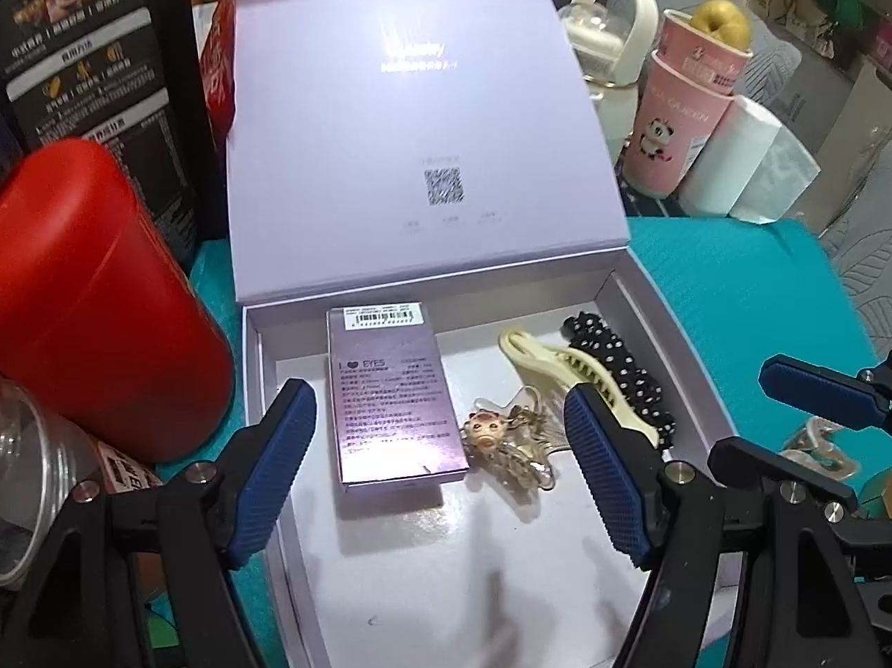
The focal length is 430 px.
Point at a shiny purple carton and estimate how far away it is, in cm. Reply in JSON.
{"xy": [393, 402], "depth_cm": 17.1}
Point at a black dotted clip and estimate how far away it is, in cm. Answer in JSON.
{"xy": [619, 367], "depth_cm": 22.2}
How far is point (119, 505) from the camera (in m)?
0.062
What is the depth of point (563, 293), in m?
0.260
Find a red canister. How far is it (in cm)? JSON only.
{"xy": [83, 304], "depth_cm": 10.9}
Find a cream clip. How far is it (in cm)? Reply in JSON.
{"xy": [567, 367], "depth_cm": 21.5}
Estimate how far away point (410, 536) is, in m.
0.180
